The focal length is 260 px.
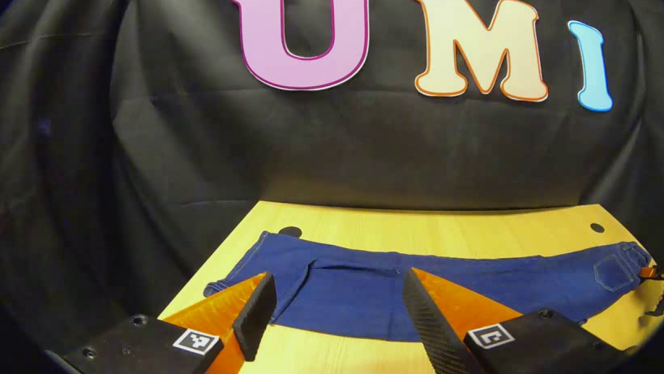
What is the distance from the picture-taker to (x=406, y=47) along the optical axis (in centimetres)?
42.7

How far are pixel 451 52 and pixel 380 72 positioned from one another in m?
0.160

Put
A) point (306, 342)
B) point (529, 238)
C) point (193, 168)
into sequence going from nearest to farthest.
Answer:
1. point (306, 342)
2. point (529, 238)
3. point (193, 168)

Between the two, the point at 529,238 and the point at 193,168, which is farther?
the point at 193,168

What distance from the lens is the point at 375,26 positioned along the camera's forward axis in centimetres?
41.4

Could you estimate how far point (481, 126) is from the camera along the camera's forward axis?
485 mm

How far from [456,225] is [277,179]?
18.82 inches

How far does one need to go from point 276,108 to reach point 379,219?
0.392m

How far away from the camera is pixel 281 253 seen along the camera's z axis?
1.763 feet

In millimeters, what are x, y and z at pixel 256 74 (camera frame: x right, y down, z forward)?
(-171, -283, 513)

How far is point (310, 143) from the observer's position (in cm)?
59.1

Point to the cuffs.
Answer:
(240,277)

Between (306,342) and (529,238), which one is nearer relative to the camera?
(306,342)

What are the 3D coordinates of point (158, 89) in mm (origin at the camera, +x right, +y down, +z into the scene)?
(-467, -282, 532)

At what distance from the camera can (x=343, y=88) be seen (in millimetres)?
498

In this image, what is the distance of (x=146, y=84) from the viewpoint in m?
0.517

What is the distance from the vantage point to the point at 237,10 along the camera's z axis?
42.5cm

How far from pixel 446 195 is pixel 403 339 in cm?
40.4
